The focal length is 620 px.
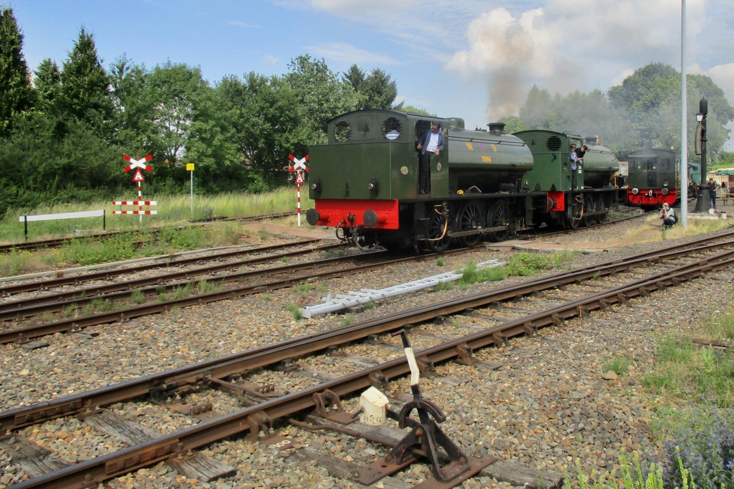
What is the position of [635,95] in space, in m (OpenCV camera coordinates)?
(22.85, -12.66, 52.62)

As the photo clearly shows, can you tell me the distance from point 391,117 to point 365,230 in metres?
2.35

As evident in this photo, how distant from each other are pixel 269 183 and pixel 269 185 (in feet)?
1.27

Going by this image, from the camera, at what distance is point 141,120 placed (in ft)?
93.6

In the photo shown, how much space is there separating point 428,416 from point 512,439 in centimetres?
79

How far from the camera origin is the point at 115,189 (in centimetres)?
2531

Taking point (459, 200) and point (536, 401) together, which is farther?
point (459, 200)

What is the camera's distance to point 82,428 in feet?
13.8

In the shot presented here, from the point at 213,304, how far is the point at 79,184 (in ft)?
60.1

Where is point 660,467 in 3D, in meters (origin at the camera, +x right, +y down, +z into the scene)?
(1.39, 1.06, 2.93)

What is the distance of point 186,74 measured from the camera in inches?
1253

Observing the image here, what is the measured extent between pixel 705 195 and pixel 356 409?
2157 cm

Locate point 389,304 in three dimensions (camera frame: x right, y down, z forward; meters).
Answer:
(0.30, 0.82, 8.41)

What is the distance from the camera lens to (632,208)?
1189 inches

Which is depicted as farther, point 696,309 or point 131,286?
point 131,286

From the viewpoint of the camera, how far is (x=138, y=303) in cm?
853

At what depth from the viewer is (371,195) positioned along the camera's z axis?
37.9 feet

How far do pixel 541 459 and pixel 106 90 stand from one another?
29348 mm

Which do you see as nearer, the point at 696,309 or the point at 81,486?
the point at 81,486

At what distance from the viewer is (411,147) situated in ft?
38.9

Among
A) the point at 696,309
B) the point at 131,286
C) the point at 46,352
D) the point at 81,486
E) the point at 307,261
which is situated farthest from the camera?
the point at 307,261

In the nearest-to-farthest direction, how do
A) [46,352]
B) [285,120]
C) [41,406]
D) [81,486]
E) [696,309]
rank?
[81,486], [41,406], [46,352], [696,309], [285,120]

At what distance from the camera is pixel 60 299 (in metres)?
8.77
